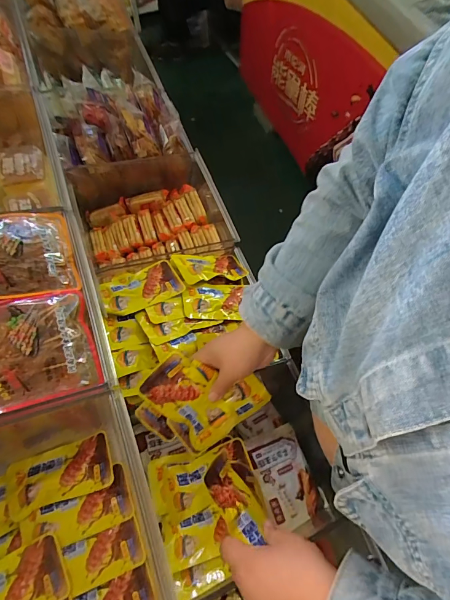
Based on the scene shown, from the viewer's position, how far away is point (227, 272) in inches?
26.00

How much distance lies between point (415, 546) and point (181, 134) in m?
0.797

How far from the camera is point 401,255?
0.224m

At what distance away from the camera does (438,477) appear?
208 mm

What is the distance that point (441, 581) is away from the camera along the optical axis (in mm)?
219

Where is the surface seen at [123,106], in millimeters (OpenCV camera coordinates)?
(-225, -428, 782)

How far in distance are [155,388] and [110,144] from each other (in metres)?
0.578

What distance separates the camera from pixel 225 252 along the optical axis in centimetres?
70.1

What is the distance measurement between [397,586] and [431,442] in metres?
0.182

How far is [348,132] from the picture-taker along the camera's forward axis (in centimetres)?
135.5

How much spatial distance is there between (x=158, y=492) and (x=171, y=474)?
0.038 metres

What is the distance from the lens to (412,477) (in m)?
0.223

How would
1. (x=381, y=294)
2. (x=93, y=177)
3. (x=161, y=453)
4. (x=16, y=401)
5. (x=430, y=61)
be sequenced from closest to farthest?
(x=381, y=294), (x=430, y=61), (x=16, y=401), (x=161, y=453), (x=93, y=177)

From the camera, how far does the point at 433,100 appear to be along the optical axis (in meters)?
0.254

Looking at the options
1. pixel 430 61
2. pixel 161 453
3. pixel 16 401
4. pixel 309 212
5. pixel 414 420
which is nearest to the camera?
pixel 414 420

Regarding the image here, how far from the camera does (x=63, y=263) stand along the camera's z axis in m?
0.416

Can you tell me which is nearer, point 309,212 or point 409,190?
point 409,190

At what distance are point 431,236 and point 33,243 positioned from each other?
0.399 meters

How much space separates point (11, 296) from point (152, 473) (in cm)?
32.0

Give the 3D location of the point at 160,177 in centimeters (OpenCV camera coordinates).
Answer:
(-15.3, -28.9, 83.2)

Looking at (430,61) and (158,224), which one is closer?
(430,61)

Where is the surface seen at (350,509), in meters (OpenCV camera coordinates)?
(0.107, 0.180, 0.303)

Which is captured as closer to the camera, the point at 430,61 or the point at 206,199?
the point at 430,61
